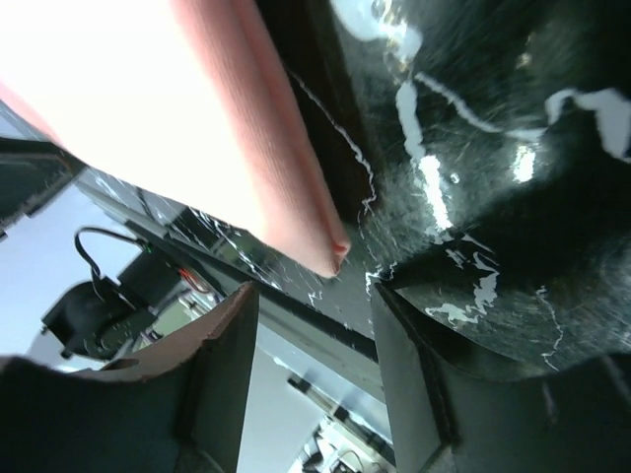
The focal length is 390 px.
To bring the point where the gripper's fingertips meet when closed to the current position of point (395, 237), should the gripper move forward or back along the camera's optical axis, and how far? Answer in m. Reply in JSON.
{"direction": "back", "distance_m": 0.036}

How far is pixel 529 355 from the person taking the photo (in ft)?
0.386

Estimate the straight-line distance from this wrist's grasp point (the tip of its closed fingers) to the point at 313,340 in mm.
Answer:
200

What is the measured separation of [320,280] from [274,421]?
231.3 cm

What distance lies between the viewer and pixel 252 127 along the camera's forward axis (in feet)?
0.285

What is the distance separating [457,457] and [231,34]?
8.7cm

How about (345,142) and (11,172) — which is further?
(11,172)

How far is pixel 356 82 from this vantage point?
75mm

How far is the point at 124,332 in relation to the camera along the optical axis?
44.2 centimetres

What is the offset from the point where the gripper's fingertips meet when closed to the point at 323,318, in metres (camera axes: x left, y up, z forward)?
(-0.005, -0.035, 0.119)

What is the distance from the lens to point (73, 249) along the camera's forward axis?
0.704 meters

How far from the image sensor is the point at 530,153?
0.063 m

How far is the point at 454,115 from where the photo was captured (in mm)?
67

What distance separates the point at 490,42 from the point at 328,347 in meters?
0.284

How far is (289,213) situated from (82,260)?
2.477 feet

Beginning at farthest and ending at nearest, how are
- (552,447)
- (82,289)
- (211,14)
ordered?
(82,289) > (211,14) > (552,447)

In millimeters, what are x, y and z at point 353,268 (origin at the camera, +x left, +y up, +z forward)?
(-14, -11, 154)

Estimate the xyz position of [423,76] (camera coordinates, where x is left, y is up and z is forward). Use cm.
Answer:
(-1.8, 2.8, 6.5)

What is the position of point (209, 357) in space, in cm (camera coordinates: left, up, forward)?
(2.3, -2.5, 8.2)

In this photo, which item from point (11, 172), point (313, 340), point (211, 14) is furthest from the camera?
point (313, 340)

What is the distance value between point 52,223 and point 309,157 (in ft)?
2.419

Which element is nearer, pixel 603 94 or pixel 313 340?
pixel 603 94

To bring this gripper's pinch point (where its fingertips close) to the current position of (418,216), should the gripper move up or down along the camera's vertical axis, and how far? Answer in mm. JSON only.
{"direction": "up", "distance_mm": 26}

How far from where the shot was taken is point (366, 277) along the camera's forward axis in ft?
0.498

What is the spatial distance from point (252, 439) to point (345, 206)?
94.87 inches

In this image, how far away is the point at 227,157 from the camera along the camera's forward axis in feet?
0.349

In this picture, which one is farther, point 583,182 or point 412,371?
point 412,371
